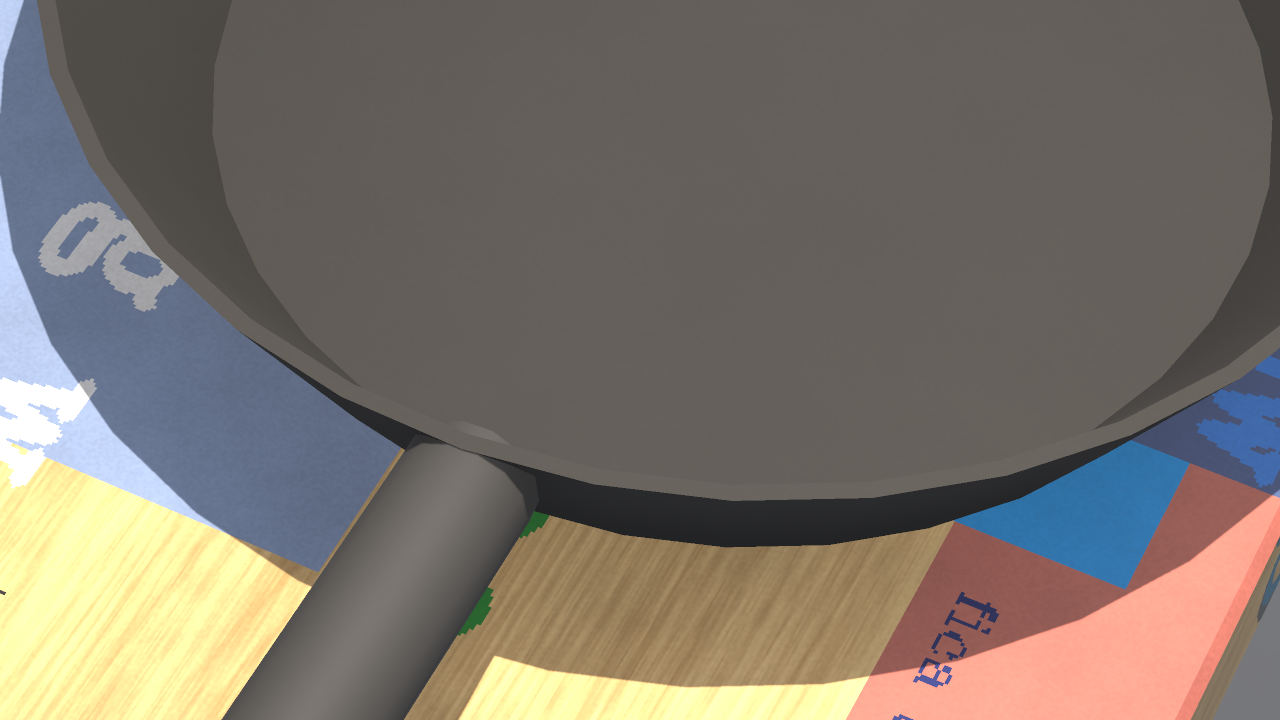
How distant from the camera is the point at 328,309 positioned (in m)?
0.679

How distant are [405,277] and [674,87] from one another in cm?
6.4

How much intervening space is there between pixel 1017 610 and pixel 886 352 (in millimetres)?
53

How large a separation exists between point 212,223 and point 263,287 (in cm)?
1.4

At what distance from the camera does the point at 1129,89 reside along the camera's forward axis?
71.5cm

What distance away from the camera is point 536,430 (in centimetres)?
66.4

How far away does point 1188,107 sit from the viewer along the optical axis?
71.2 centimetres

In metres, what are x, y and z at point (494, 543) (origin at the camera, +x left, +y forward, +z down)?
(0.022, 0.606, 0.027)

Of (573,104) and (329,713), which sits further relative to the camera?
(573,104)

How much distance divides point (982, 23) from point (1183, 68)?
0.037 meters

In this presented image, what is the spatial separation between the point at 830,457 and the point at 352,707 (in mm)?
120

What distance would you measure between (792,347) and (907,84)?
2.50 inches

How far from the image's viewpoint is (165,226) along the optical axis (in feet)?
2.109

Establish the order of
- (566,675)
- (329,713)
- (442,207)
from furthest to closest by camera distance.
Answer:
1. (442,207)
2. (566,675)
3. (329,713)

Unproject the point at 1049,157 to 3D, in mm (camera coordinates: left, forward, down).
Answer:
(-71, 704, -35)

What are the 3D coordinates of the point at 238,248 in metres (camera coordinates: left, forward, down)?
(0.068, 0.682, -0.019)

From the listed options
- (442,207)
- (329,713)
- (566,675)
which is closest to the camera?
(329,713)

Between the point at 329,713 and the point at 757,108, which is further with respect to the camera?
the point at 757,108

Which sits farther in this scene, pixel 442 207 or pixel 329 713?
pixel 442 207

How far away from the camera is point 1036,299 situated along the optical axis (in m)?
0.684

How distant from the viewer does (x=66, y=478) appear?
66.1 cm

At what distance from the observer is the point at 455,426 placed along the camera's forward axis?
61.5 centimetres

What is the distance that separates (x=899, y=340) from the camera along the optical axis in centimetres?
67.8
